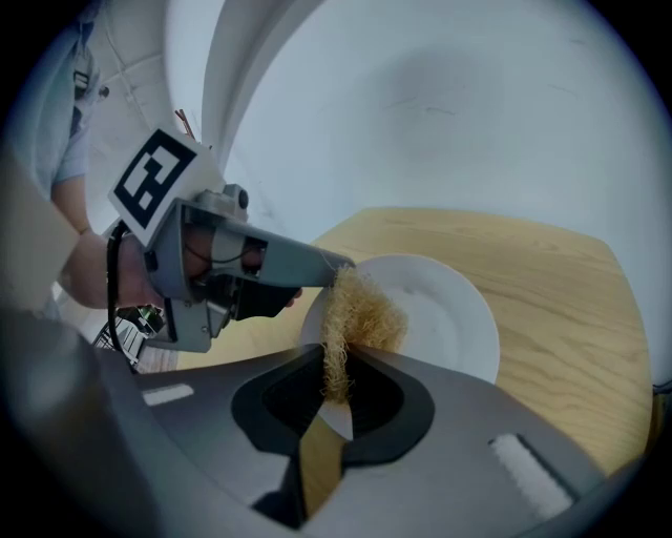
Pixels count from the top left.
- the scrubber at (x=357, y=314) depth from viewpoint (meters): 0.11
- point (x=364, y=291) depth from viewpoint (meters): 0.11
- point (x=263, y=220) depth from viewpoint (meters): 1.21
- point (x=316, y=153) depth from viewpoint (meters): 0.43
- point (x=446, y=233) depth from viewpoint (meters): 0.23
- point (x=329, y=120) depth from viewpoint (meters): 0.32
